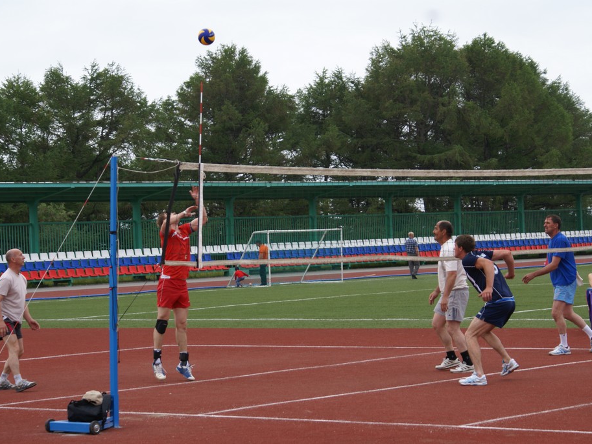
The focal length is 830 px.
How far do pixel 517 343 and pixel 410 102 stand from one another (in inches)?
2276

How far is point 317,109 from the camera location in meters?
76.2

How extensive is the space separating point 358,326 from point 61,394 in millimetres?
8786

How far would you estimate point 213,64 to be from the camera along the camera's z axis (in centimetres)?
6740

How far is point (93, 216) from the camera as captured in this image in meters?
59.3

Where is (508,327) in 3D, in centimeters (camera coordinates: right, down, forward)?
(432, 215, 1688)

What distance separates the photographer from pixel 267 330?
704 inches

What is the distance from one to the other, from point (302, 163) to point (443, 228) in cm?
5898

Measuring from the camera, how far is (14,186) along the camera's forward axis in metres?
35.4

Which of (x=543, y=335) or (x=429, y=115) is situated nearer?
(x=543, y=335)

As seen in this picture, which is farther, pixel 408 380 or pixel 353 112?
pixel 353 112

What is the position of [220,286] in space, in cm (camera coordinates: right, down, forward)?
(-337, 286, 3667)

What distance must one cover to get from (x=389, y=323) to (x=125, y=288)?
19837 millimetres

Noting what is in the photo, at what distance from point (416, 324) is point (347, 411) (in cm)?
955

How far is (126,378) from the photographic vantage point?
11.7m

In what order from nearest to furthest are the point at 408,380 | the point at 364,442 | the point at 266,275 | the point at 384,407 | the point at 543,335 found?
the point at 364,442, the point at 384,407, the point at 408,380, the point at 543,335, the point at 266,275

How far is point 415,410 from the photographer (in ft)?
28.3

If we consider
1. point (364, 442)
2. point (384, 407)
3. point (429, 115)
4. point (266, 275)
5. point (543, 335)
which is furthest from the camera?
point (429, 115)

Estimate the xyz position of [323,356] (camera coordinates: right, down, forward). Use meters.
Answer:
(0.44, 2.20, 13.45)

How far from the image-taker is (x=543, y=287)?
91.9 ft

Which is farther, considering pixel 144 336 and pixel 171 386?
pixel 144 336

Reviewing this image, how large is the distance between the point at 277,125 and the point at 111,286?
60.5 meters

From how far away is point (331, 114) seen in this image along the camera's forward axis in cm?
7568
